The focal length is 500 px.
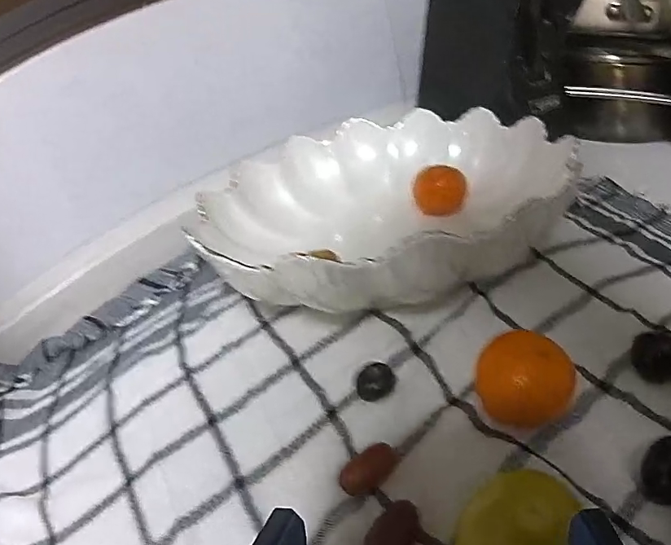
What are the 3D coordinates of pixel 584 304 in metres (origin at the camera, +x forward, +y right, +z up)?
(0.274, 0.148, -0.015)

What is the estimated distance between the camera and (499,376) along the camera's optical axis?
0.661ft

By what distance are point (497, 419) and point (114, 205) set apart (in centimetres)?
39.8

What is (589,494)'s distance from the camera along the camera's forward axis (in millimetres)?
170

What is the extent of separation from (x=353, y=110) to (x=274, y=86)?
0.333 feet

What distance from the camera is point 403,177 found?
0.461 metres

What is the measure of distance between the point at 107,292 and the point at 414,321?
30.5cm

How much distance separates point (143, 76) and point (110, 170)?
9.1 cm

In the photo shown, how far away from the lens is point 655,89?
17.91 inches

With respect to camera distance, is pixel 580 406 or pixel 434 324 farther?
pixel 434 324

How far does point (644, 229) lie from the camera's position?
0.333 metres

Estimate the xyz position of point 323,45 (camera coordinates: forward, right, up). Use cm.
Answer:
(50.4, -2.3, 24.7)

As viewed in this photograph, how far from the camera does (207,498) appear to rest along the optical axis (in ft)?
0.739

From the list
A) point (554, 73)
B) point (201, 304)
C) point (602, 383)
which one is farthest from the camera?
point (554, 73)

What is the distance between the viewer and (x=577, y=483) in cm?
17.6

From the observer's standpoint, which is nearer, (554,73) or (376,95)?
(554,73)

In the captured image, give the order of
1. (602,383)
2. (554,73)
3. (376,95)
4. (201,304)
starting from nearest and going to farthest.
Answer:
(602,383) → (201,304) → (554,73) → (376,95)

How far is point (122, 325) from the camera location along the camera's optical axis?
407 millimetres

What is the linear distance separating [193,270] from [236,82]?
190 mm

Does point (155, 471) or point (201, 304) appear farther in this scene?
point (201, 304)

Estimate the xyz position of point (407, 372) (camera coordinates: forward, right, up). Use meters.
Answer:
(0.264, 0.039, -0.054)

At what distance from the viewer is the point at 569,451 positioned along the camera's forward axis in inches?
7.52

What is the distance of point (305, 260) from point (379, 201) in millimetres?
211
